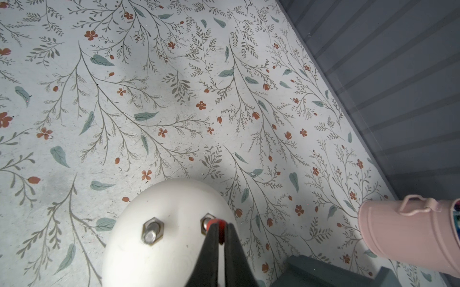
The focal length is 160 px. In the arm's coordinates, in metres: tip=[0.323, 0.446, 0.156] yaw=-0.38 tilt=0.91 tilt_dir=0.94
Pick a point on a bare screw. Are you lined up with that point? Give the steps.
Bare screw: pixel (151, 233)
Where the gripper would land, going straight down: (191, 222)
Offset right in the picture ≈ -0.041 m
Offset up in the picture ≈ -0.001 m
Picture right, in the arm's axes = (cos(yaw), sin(yaw)) = (cos(-0.38), sin(-0.38)) = (0.929, -0.371)
Picture up, in the arm's axes = (-sin(yaw), cos(yaw)) = (0.371, 0.929)
Move = offset right × picture right + offset up × picture up = -0.041 × (0.929, -0.371) + (-0.001) × (0.371, 0.929) = (-0.038, 0.014) m
Goal = tip + move = (0.323, 0.446) + (-0.038, 0.014) = (0.285, 0.460) m
Length of the move = √((-0.038)² + 0.014²) = 0.040 m
Lined up (within 0.02 m)? 0.040 ≥ 0.02, so no
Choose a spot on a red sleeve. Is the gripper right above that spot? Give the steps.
Red sleeve: pixel (219, 222)
Where the gripper would land, going straight down: (191, 222)
Offset right in the picture ≈ -0.004 m
Offset up in the picture ≈ 0.005 m
Picture right, in the arm's axes = (cos(yaw), sin(yaw)) = (cos(-0.38), sin(-0.38)) = (0.929, -0.371)
Picture up, in the arm's axes = (-sin(yaw), cos(yaw)) = (0.371, 0.929)
Move = offset right × picture right + offset up × picture up = -0.004 × (0.929, -0.371) + 0.005 × (0.371, 0.929) = (-0.002, 0.006) m
Goal = tip + move = (0.323, 0.446) + (-0.002, 0.006) = (0.321, 0.452) m
Length of the move = √((-0.002)² + 0.006²) = 0.006 m
Lined up (within 0.02 m)? 0.006 < 0.02, so yes
